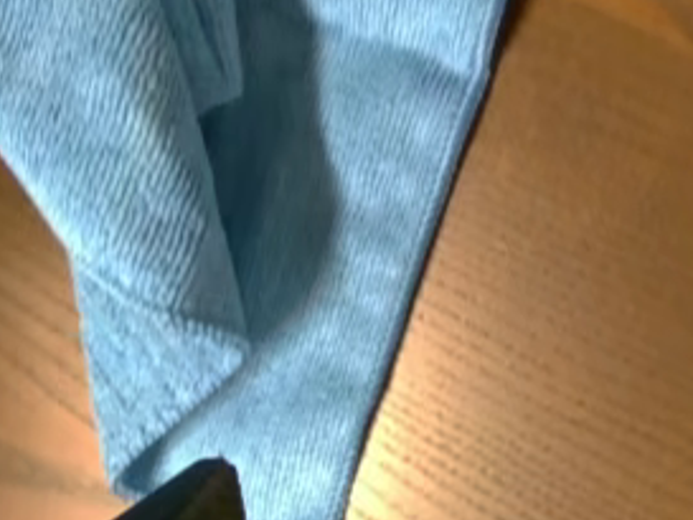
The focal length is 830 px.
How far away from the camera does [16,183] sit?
27.0 centimetres

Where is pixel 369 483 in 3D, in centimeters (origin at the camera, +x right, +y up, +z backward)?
(0.8, -6.3, -23.8)

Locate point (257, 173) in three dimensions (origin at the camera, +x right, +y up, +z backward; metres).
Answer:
(-0.023, 0.024, -0.234)

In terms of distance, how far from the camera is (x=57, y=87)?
20.1 centimetres

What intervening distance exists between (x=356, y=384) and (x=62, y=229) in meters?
0.084

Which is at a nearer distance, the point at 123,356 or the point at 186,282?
the point at 186,282

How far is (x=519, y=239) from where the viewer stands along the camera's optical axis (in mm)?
212

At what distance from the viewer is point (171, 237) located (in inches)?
7.96

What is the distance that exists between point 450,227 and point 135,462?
117mm

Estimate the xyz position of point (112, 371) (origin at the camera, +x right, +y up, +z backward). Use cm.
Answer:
(-6.3, -3.0, -24.5)

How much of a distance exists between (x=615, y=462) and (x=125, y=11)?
162mm

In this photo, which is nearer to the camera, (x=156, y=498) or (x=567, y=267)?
(x=156, y=498)

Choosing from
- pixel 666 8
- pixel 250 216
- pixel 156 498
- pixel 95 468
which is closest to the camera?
pixel 156 498

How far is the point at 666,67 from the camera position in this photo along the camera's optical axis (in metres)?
0.192

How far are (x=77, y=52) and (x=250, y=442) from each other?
4.53 inches

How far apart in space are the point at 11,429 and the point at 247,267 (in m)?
0.102

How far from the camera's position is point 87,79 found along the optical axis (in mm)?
198

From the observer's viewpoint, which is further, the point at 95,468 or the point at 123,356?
the point at 95,468

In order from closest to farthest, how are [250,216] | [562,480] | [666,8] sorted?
[666,8]
[562,480]
[250,216]

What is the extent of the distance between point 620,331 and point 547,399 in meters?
0.027

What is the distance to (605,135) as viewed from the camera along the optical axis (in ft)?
0.657

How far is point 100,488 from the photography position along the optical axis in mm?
273

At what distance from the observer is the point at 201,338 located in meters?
0.224
